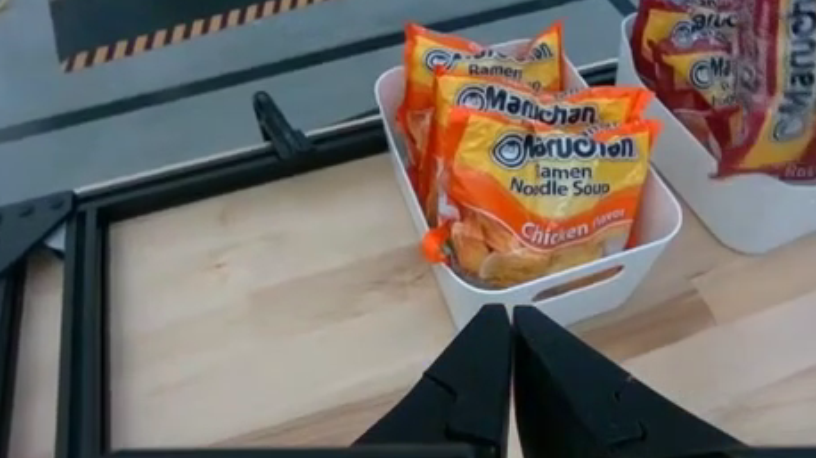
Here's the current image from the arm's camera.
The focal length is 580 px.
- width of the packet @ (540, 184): 12cm
